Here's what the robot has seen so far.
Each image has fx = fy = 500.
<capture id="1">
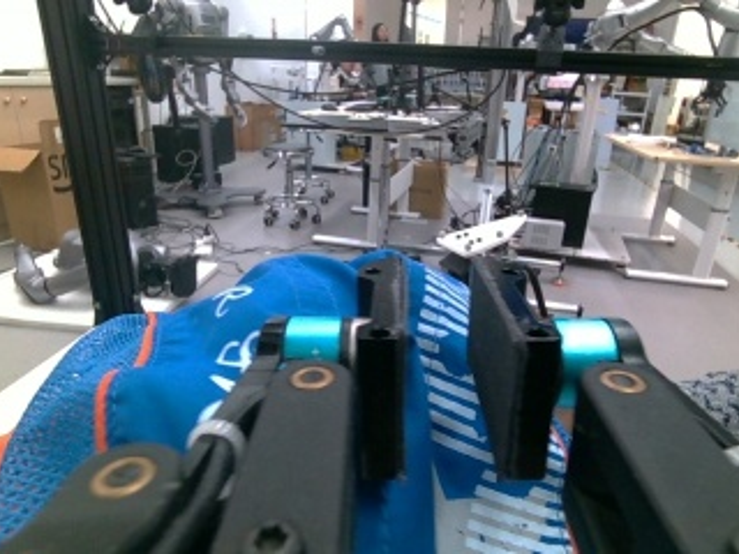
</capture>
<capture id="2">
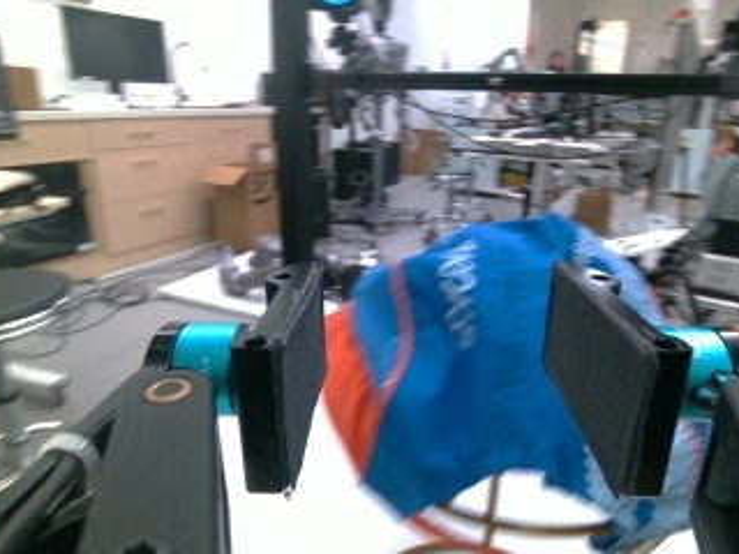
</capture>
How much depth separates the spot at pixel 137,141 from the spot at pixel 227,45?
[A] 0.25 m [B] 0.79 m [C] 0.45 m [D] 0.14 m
B
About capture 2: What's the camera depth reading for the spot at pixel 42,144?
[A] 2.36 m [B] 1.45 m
A
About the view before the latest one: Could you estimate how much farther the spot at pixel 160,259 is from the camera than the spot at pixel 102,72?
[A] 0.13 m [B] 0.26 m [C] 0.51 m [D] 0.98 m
D
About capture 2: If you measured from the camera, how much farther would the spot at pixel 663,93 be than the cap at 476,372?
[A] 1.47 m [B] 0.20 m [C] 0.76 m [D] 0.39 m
C
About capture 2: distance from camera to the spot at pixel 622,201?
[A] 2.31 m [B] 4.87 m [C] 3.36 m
C
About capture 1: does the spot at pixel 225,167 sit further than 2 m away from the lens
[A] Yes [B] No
A
